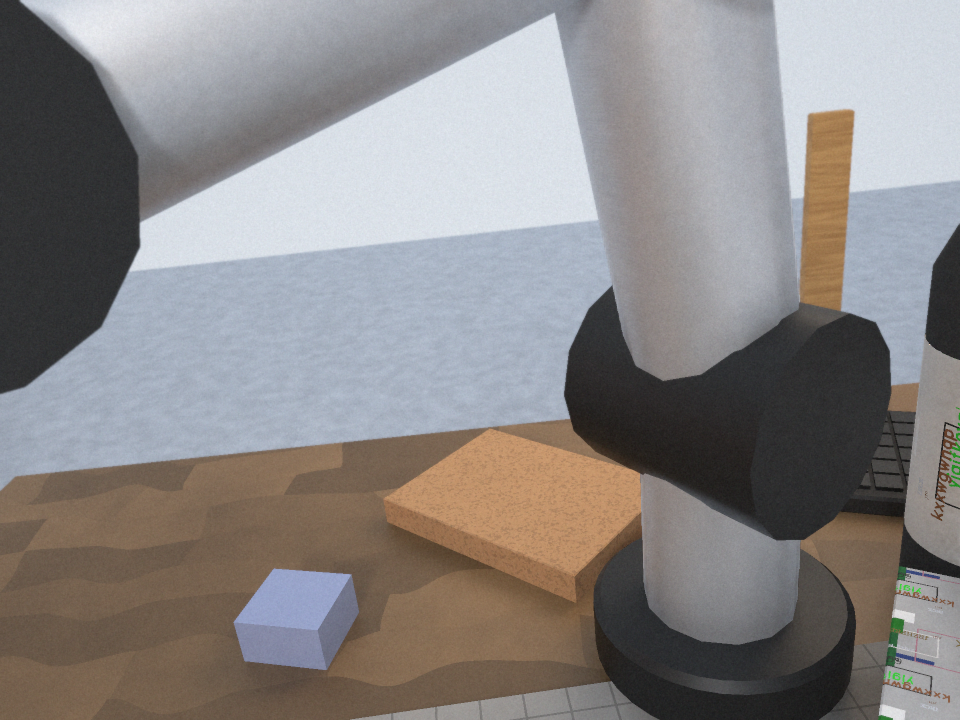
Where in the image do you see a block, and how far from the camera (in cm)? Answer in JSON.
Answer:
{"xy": [297, 618], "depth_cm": 44.2}

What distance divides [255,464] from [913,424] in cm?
51.8

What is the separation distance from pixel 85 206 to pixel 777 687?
335 millimetres

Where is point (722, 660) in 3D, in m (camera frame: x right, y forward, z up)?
(0.112, 0.370, -0.139)

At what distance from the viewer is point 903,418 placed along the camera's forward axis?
59.5 cm

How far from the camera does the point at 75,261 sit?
0.625ft

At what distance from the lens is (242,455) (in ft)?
2.270

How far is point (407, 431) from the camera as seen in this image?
8.074 feet

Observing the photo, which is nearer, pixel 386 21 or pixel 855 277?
pixel 386 21

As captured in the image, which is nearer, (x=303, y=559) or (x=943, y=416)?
(x=943, y=416)

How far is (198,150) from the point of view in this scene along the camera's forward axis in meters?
0.211

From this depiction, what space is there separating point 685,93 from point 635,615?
0.845ft

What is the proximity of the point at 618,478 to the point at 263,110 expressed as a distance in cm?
40.2

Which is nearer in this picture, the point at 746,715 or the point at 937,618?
the point at 937,618

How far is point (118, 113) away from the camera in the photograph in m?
0.194

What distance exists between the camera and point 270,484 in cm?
64.0

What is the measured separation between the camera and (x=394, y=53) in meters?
0.225

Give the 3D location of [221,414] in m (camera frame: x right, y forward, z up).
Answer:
(-0.885, 2.729, -0.187)
